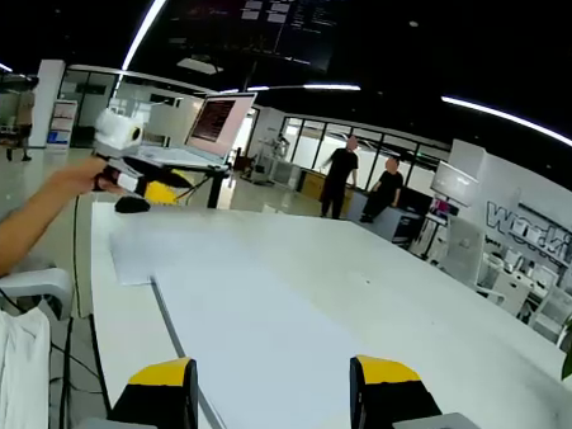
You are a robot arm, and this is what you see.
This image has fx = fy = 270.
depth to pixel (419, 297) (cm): 64.7
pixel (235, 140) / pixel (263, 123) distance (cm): 495.6
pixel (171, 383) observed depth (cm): 7.1
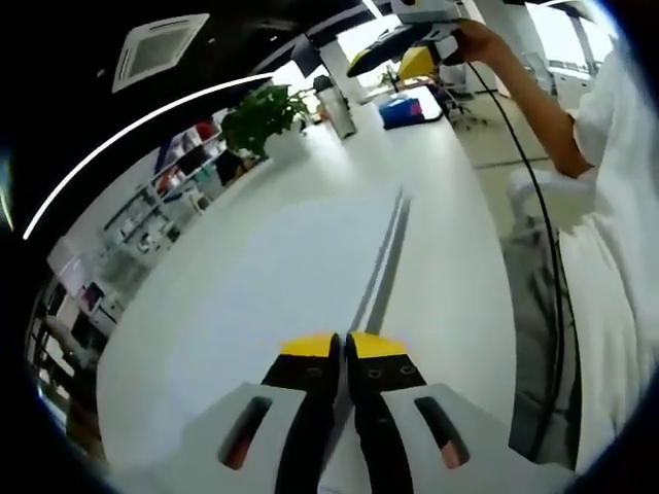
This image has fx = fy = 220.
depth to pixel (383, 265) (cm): 18.1
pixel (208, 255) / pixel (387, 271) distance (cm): 42.5
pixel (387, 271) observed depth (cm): 17.9
